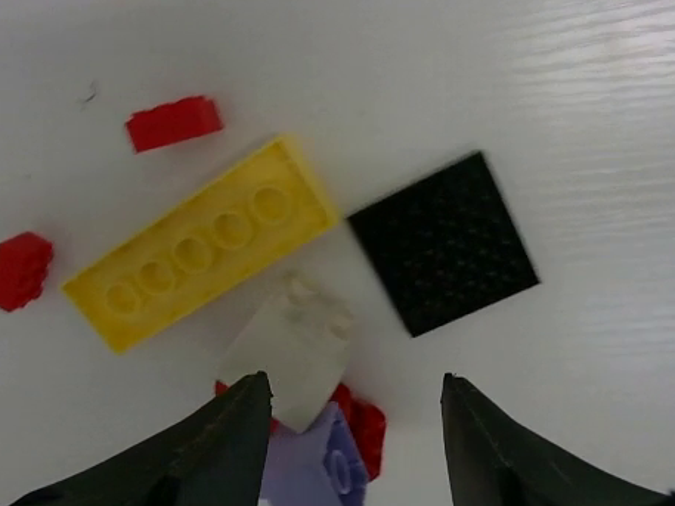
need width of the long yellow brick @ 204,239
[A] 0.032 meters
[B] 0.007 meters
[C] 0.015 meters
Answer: [A] 0.032 meters
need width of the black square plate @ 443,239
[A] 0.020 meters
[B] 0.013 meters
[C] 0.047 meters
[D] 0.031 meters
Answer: [C] 0.047 meters
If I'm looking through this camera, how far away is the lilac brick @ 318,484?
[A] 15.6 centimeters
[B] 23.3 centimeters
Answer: [A] 15.6 centimeters
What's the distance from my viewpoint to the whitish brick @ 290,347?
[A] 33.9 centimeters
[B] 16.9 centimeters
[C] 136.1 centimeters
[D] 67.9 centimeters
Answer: [B] 16.9 centimeters
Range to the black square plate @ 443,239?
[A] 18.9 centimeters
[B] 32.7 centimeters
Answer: [A] 18.9 centimeters
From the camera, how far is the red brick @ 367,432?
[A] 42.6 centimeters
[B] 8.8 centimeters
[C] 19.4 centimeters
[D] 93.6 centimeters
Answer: [C] 19.4 centimeters
